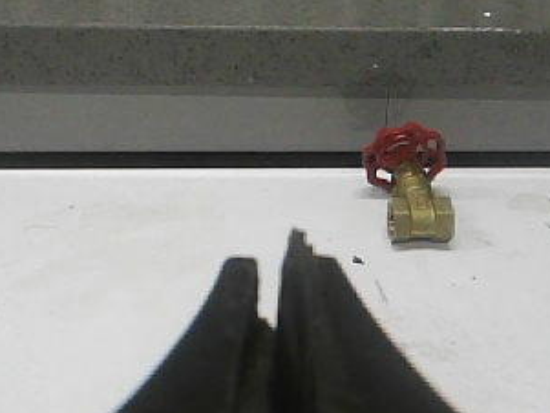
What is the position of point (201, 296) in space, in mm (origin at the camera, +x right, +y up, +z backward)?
(-37, -45, -458)

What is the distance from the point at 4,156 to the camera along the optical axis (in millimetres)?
585

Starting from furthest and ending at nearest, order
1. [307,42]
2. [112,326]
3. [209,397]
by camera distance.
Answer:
[307,42] > [112,326] > [209,397]

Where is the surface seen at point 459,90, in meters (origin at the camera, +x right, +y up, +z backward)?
(0.118, 0.074, -0.567)

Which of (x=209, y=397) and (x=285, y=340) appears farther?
(x=285, y=340)

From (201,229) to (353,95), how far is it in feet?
0.444

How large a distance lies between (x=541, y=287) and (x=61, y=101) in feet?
1.008

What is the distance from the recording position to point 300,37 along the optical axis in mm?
544

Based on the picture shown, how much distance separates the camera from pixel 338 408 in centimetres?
8.1

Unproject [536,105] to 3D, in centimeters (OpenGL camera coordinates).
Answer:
(16.9, 6.5, -57.4)

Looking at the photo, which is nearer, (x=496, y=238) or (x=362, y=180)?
(x=496, y=238)

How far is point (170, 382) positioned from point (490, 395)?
1.089 ft

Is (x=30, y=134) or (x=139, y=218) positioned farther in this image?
(x=30, y=134)

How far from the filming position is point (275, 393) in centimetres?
10.8

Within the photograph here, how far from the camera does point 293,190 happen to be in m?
0.558

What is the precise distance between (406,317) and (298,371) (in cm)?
35.4

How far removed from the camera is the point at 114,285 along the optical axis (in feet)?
1.520

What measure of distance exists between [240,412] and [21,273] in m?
0.407

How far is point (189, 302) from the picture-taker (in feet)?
1.485

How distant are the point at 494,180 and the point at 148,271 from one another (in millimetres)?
235

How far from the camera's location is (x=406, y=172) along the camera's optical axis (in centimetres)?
52.4

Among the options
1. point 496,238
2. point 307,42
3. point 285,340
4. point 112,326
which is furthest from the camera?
point 307,42

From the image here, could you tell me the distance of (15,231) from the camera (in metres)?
0.506
